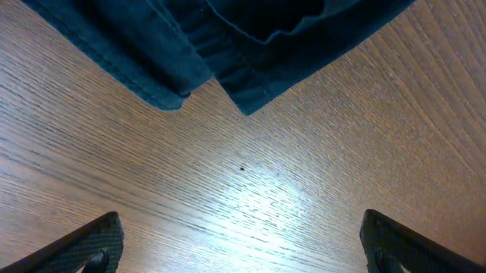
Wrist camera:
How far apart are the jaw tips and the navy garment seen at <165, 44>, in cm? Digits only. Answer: 7.3
